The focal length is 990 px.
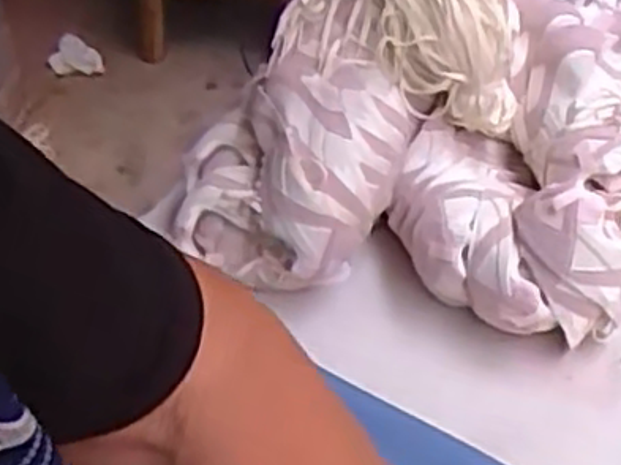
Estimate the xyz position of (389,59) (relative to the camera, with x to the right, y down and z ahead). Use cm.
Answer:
(9.4, -20.6, 116.3)

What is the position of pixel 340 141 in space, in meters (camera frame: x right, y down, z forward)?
(0.034, -0.104, 1.118)

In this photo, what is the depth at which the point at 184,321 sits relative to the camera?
31.8cm

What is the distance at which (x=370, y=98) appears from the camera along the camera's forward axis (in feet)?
3.760

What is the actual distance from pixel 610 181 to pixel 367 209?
0.280m

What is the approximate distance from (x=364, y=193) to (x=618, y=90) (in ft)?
1.142

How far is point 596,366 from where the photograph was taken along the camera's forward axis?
1.125m

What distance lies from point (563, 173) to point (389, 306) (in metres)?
0.276

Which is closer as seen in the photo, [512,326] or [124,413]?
[124,413]

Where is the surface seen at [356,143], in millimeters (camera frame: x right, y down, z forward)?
(53, -102, 1121)

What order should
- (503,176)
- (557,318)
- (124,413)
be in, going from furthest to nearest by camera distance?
(503,176)
(557,318)
(124,413)

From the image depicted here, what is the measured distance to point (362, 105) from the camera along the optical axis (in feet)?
3.736

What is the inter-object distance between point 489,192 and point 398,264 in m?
0.175

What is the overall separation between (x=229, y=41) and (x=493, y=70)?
2.033 ft

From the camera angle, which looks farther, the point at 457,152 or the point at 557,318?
the point at 457,152

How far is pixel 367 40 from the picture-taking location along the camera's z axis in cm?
115.8

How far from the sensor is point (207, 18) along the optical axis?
1633 millimetres

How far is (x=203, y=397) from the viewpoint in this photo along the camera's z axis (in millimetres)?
327

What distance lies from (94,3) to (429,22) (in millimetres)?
930

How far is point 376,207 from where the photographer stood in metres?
1.163

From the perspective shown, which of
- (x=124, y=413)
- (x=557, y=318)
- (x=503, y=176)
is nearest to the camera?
(x=124, y=413)

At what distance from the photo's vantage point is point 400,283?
1.263 metres

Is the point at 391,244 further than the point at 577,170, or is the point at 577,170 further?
the point at 391,244
